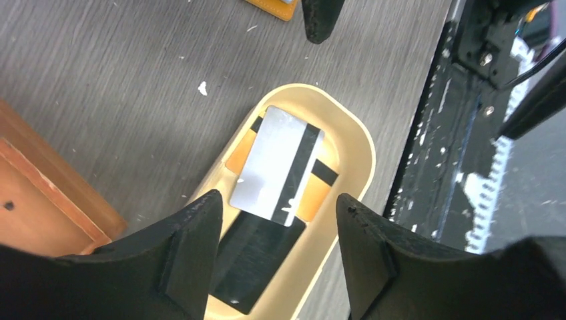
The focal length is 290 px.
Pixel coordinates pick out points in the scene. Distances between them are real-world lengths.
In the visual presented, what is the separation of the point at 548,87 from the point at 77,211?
20.8 centimetres

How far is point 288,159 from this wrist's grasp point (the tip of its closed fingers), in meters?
0.088

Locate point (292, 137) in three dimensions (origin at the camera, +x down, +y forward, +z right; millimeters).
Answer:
(-20, 236, 8)

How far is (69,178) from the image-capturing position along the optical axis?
0.573 feet

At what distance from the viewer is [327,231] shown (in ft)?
0.758

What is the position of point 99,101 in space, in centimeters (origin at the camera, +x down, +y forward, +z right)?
(-4.2, 19.8, -12.7)

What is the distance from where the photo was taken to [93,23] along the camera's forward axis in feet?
0.649

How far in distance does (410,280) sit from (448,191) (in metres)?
0.274

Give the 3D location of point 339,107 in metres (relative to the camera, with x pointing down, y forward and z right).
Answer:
(-0.039, 0.209, 0.041)

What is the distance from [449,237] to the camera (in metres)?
0.294

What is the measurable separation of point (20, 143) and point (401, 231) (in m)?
0.193

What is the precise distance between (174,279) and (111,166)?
150 millimetres

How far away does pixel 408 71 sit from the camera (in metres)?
0.284

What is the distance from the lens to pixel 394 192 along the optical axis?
279mm

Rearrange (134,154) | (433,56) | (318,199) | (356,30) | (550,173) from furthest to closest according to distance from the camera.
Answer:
(550,173) > (433,56) > (356,30) > (318,199) > (134,154)

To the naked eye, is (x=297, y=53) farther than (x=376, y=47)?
No

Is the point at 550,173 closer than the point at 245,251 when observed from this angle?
No

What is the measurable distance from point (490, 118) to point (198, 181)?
31.3cm

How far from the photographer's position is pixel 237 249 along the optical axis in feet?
0.729

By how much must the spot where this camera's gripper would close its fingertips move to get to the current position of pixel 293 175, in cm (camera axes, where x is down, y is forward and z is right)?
(-0.7, 8.7, 1.1)

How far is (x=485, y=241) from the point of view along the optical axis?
30.9 centimetres

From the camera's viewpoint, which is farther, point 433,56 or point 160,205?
point 433,56

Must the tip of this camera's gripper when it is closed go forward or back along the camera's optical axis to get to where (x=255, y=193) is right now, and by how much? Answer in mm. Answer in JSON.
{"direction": "forward", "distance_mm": 77}

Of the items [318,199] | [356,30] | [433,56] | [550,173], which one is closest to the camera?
[318,199]

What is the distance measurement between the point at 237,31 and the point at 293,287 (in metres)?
0.203

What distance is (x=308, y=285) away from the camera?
0.200 meters

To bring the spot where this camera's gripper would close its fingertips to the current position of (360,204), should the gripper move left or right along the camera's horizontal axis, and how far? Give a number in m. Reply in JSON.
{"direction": "right", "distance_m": 0.034}
